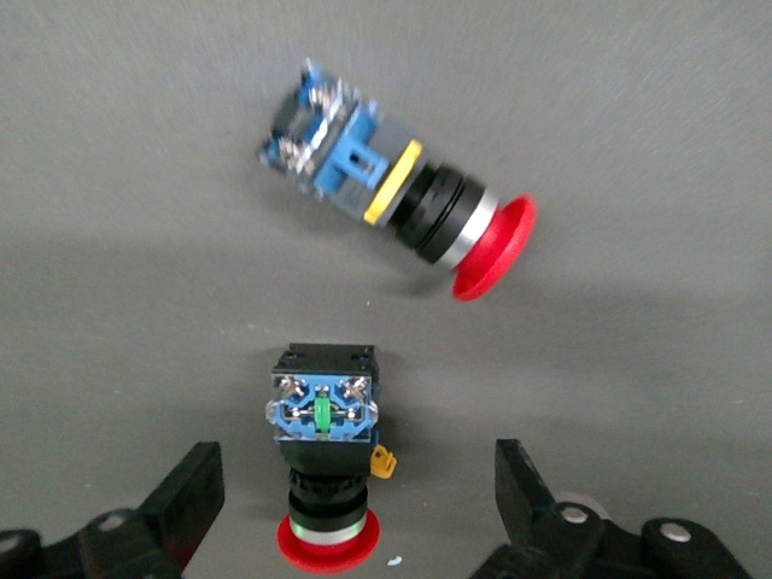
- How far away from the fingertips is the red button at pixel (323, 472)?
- 1.7 cm
